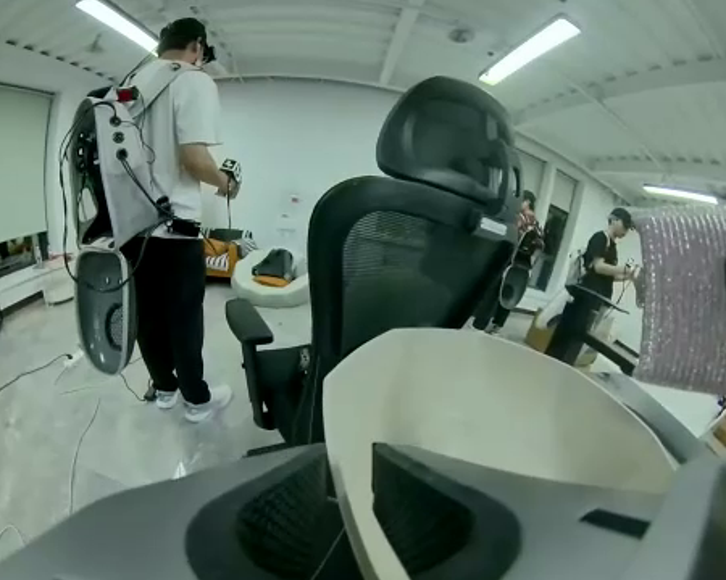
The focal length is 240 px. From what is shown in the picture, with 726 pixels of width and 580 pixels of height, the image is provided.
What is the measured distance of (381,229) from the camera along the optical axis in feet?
0.997

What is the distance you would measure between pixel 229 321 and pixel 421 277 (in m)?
0.469

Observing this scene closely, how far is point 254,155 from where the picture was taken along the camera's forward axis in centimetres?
280.4

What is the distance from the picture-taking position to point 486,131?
1.126 ft

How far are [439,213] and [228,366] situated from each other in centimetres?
153.6

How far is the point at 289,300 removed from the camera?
2.381 m

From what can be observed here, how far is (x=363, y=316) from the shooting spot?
392 mm

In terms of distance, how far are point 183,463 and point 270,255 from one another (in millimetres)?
2312

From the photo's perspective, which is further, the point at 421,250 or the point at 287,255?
the point at 287,255

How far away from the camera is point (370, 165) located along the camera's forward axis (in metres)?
3.064

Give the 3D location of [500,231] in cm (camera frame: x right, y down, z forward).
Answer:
(22.6, -10.1, 37.6)

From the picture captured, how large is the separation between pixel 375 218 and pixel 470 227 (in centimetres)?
15.3

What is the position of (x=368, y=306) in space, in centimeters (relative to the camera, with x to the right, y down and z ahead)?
(0.9, 2.7, 38.5)

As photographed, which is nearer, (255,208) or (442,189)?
(442,189)

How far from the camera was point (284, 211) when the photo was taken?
9.931ft

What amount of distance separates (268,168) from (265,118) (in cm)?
67.4

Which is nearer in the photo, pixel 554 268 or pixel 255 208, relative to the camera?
pixel 255 208

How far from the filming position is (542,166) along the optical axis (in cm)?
335.1

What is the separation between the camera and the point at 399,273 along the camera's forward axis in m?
0.377

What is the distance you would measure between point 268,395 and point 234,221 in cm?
298.9

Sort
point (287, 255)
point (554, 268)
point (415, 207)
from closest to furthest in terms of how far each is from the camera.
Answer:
point (415, 207), point (287, 255), point (554, 268)

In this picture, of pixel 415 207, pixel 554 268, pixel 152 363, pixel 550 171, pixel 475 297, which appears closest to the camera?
pixel 415 207

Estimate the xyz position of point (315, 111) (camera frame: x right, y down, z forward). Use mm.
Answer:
(-570, -2286, 2777)
